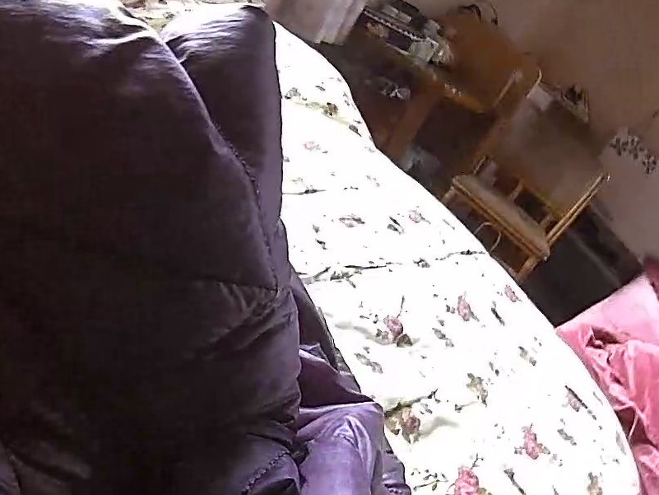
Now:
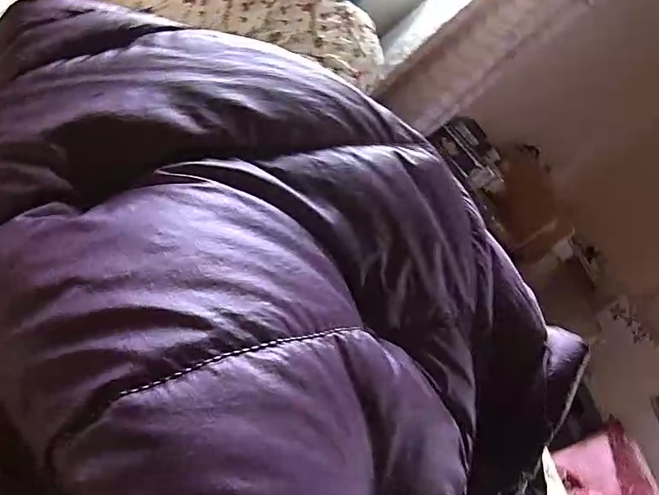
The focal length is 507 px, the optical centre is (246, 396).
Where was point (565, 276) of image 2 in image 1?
[550, 125]
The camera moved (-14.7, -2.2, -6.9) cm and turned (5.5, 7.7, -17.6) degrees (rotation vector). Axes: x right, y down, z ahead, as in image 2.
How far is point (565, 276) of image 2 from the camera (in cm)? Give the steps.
Same point in image 1: (550, 125)
Lens distortion: too large to triangulate
Estimated depth ≈ 184.4 cm
